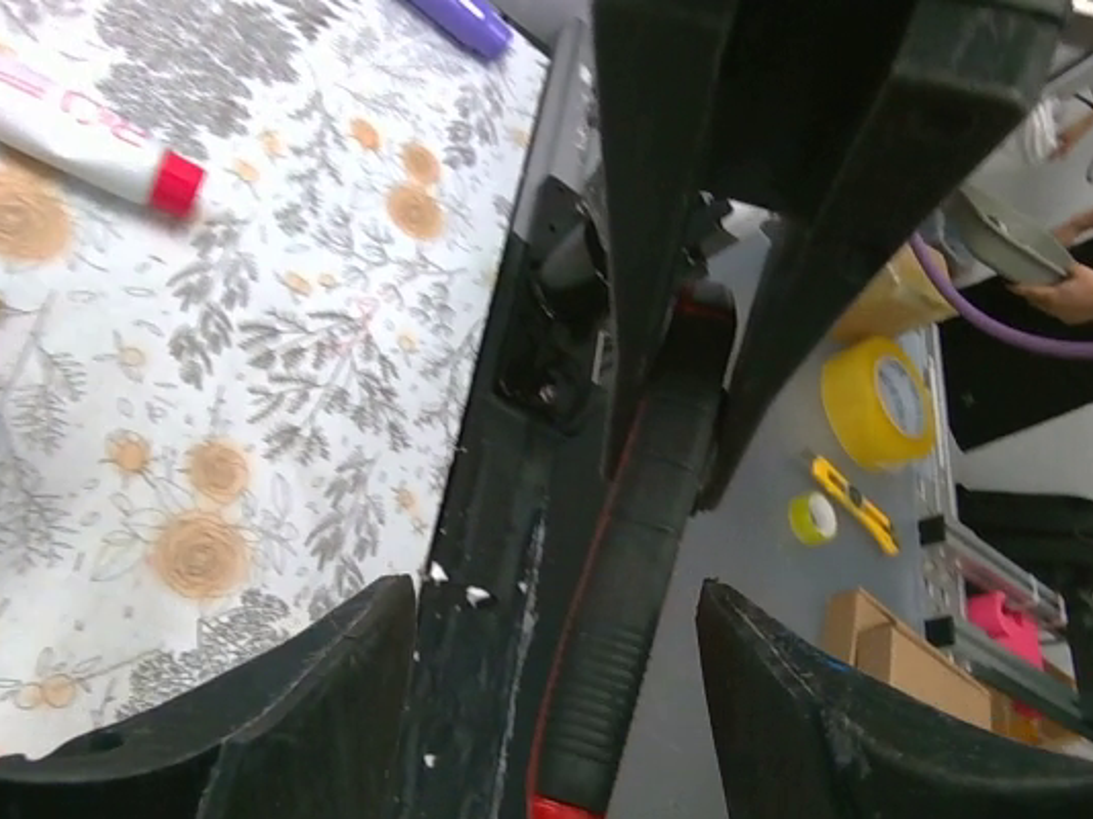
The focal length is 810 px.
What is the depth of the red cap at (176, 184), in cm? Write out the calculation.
Physical size: about 2.8 cm
Opposite edges: (167, 214), (186, 157)
Size in pixels = sqrt((186 - 167)^2 + (214 - 157)^2) = 60 px
Distance from the camera = focal length * physical size / size in pixels = 810 * 2.8 / 60 = 37.8 cm
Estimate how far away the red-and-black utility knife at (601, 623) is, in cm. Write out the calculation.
Physical size: about 1.7 cm
Opposite edges: (567, 614), (651, 638)
Size in pixels = sqrt((651 - 567)^2 + (638 - 614)^2) = 87 px
Distance from the camera = focal length * physical size / size in pixels = 810 * 1.7 / 87 = 15.8 cm
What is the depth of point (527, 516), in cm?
48.6
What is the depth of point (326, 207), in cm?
46.2
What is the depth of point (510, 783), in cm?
42.3
